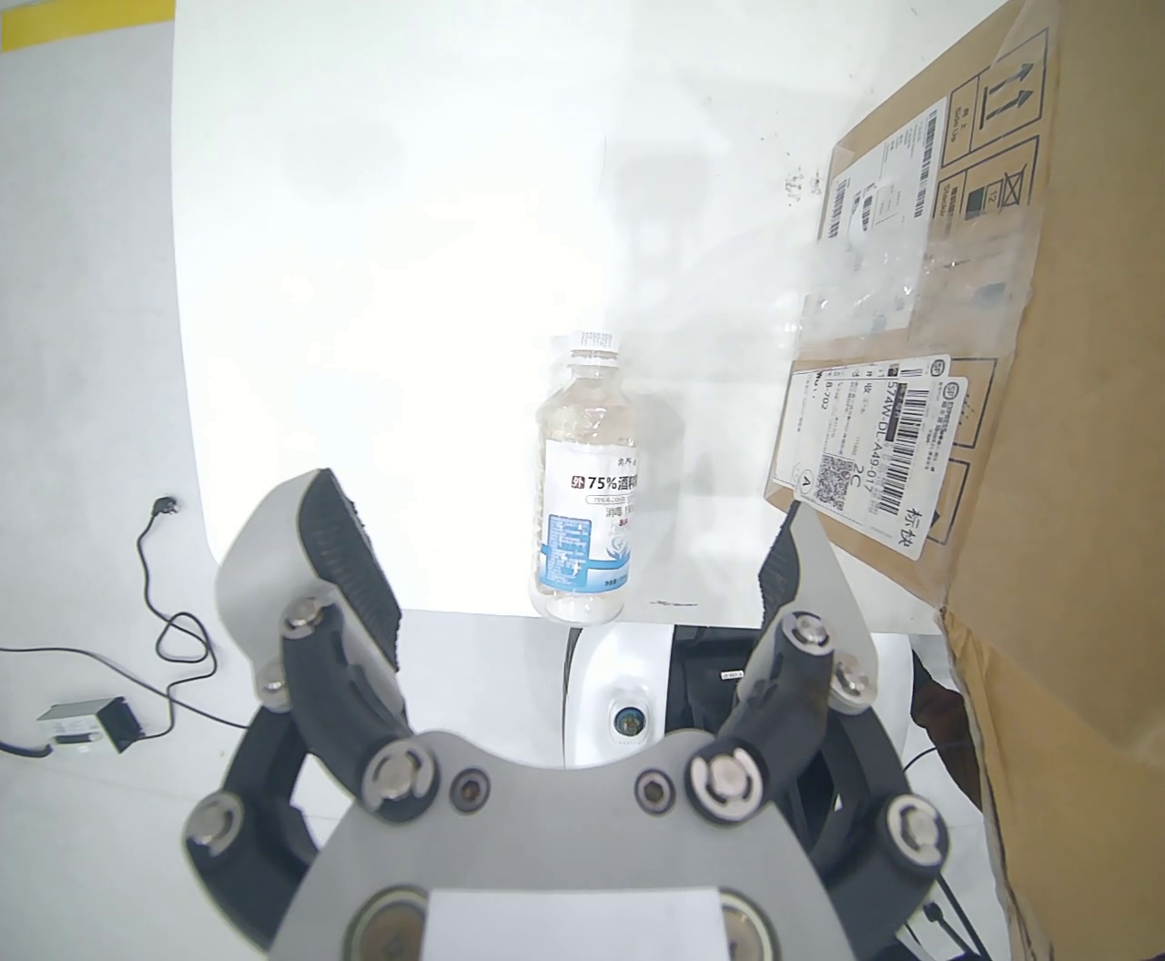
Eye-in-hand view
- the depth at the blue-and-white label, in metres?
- Somewhere near 0.247 m.
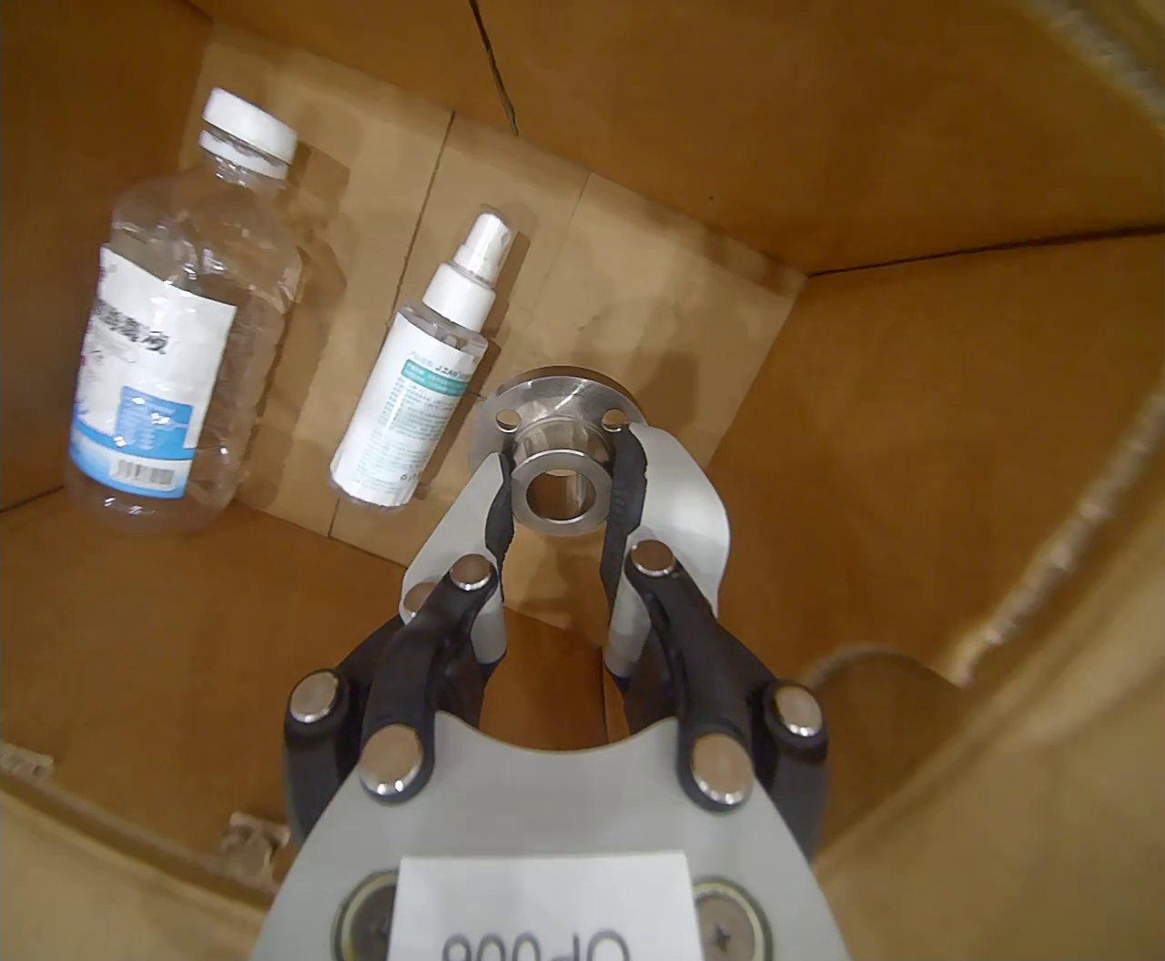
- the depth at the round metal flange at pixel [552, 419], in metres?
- Somewhere near 0.123 m.
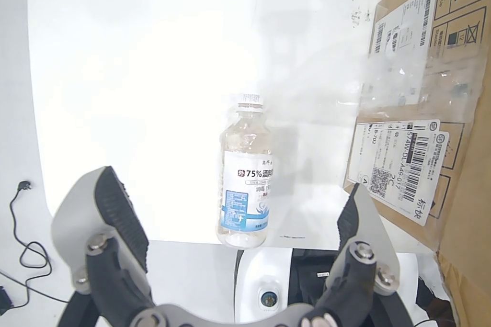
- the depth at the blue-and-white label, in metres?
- Somewhere near 0.246 m.
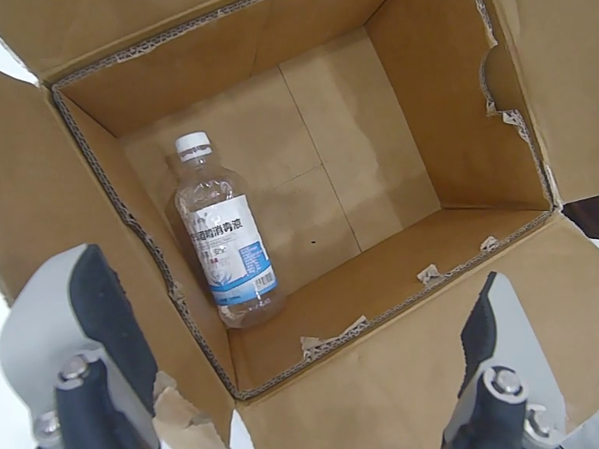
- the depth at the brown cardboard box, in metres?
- Somewhere near 0.373 m.
